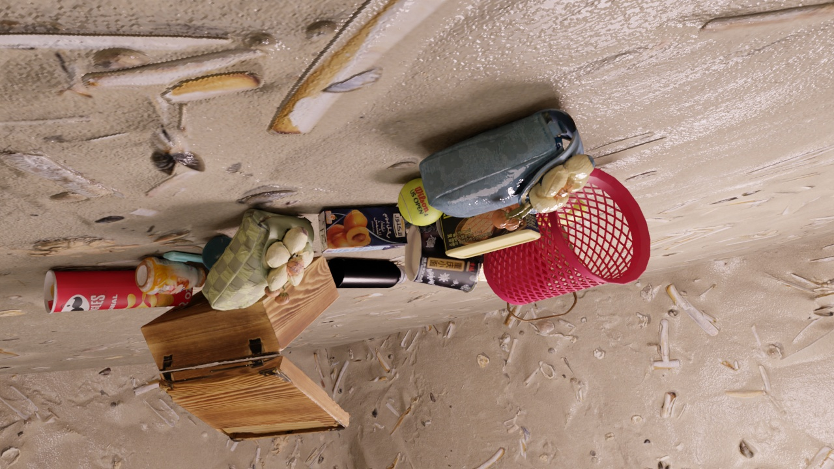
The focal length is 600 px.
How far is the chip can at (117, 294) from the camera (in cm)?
102.4
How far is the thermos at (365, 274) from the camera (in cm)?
131.1
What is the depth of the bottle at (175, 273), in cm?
100.4
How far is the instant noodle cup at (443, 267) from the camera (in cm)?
105.6
